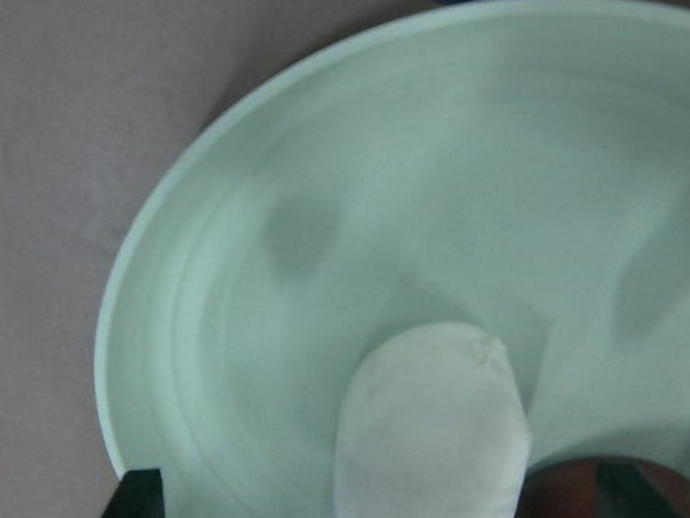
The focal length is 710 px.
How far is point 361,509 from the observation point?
179 millimetres

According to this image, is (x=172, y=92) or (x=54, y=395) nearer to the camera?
(x=172, y=92)

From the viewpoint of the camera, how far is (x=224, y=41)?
0.524 feet

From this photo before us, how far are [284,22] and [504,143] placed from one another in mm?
58

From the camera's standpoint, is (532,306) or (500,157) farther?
(532,306)

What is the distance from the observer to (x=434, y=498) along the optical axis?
173 mm

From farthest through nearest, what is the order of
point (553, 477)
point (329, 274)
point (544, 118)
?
1. point (553, 477)
2. point (329, 274)
3. point (544, 118)

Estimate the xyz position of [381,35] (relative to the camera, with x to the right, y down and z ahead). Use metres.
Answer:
(0.007, -0.042, 0.131)

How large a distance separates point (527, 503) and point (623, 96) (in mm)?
115

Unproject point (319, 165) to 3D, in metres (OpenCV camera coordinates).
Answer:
(-0.006, -0.022, 0.166)

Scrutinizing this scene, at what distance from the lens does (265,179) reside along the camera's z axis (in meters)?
0.17

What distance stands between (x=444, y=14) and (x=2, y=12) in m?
0.10

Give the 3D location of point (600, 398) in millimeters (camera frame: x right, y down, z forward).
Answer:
(71, 39, 201)

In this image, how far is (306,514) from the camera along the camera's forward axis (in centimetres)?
21.9

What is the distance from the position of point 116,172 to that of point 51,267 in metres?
0.04

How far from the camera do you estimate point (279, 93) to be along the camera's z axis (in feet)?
0.45

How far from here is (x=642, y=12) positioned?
0.13m

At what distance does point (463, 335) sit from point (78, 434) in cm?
12.2

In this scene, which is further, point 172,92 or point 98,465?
point 98,465

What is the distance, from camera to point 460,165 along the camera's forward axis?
0.17m

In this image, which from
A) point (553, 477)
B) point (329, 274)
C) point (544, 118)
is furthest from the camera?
point (553, 477)

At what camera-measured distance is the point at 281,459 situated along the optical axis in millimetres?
211

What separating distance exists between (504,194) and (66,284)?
0.12m
